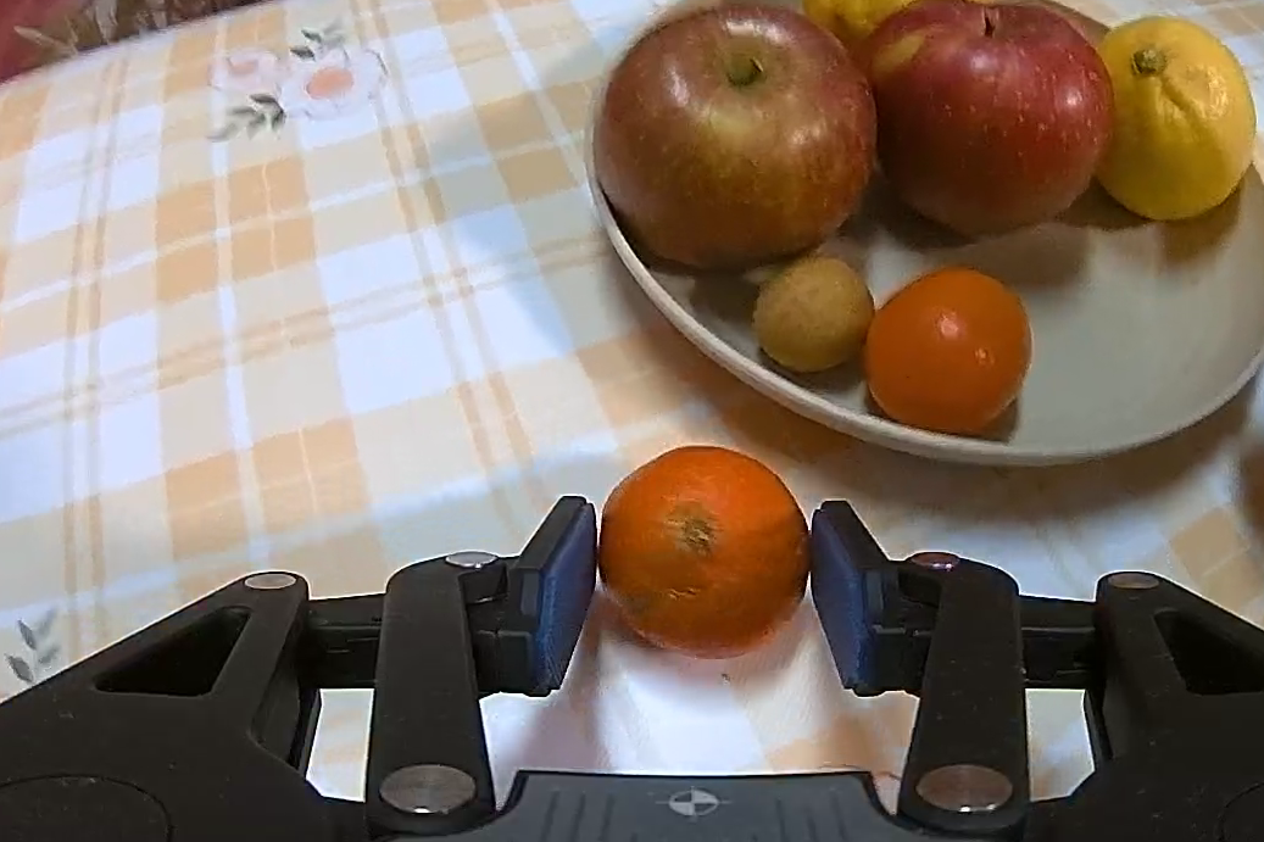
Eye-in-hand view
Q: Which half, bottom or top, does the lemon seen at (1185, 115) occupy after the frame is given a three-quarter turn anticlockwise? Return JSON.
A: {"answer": "bottom"}
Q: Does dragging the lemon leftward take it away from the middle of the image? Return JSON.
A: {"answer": "no"}
